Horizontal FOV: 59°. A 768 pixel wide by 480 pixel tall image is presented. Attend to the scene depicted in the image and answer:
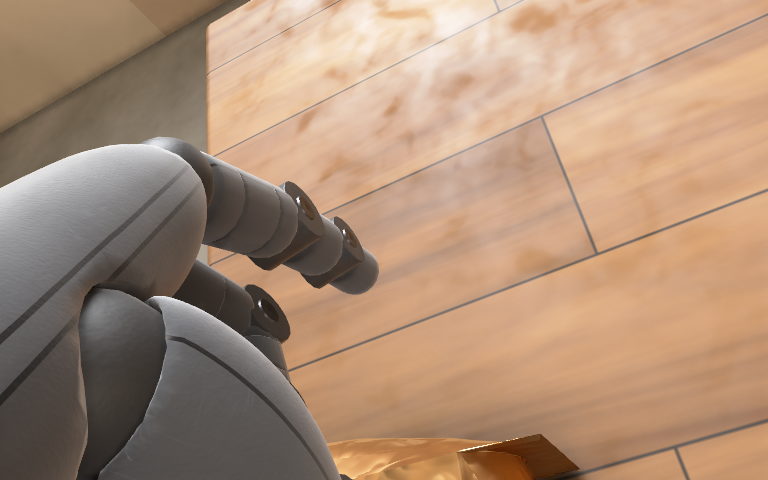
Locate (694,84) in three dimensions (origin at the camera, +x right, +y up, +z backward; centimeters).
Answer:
(15.0, 7.5, -33.2)

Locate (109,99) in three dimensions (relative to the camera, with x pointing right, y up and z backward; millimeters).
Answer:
(-866, 443, -2164)

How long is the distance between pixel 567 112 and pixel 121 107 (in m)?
1.997

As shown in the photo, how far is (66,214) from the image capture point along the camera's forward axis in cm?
9.0

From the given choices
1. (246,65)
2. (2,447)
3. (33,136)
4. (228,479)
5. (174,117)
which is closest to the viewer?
(2,447)

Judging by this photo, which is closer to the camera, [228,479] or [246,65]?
[228,479]

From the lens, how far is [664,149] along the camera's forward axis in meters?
0.323

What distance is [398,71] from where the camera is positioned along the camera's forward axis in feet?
1.420

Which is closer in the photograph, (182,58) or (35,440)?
(35,440)

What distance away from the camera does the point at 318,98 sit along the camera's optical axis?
457 mm

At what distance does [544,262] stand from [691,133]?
91 millimetres

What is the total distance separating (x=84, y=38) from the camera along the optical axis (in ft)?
7.045

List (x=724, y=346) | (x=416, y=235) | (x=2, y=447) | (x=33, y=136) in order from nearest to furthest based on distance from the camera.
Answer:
1. (x=2, y=447)
2. (x=724, y=346)
3. (x=416, y=235)
4. (x=33, y=136)

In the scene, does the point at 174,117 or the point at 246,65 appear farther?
the point at 174,117

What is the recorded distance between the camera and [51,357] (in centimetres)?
7.2

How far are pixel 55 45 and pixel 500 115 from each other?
7.066 feet

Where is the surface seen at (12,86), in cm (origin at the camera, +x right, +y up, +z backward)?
(-122.0, 50.4, -225.1)

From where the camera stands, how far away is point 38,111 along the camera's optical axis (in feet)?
7.697

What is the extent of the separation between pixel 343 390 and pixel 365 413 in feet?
0.060

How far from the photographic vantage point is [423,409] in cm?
31.7

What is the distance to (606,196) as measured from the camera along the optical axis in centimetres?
32.5

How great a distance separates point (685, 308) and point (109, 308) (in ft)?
0.841
